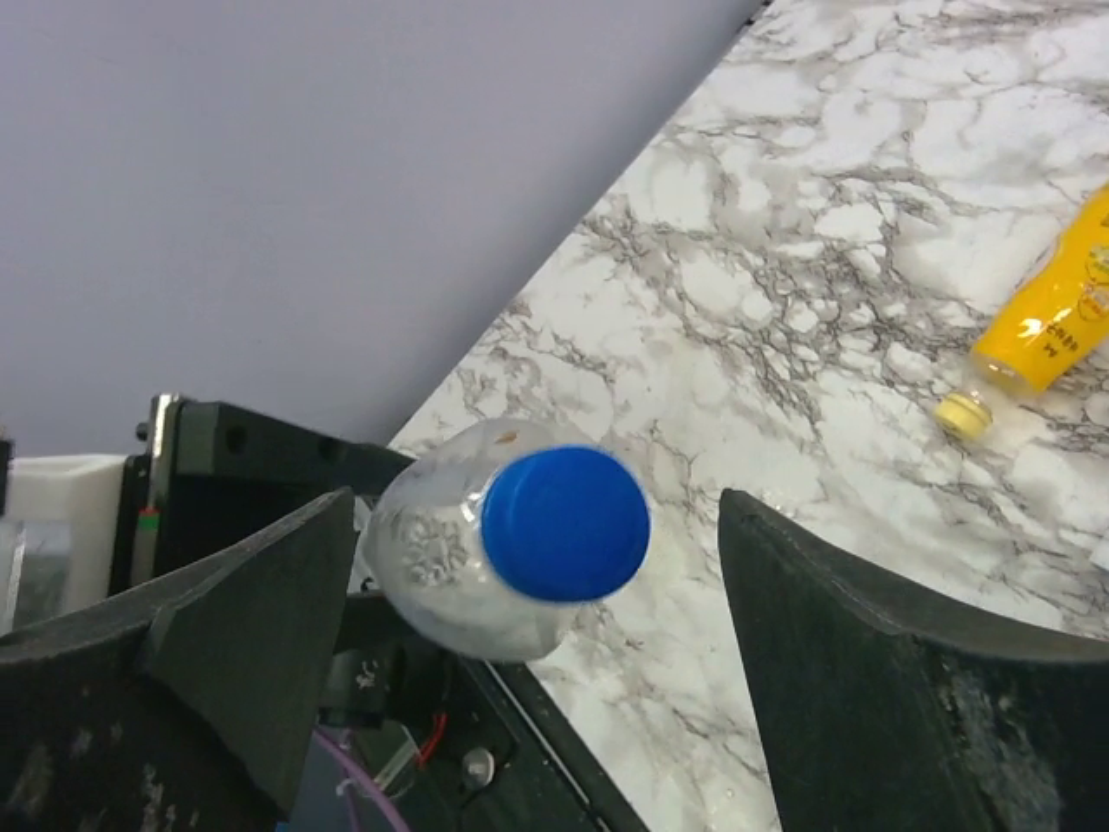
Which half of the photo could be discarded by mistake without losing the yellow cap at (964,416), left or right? Left
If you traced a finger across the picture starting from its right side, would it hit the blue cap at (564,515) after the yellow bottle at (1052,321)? Yes
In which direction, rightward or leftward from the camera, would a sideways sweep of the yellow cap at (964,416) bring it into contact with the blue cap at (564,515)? Leftward
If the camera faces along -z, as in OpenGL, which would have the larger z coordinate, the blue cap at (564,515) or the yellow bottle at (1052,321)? The blue cap
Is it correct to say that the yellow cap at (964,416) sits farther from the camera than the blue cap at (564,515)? Yes
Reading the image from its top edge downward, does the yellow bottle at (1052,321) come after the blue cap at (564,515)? No
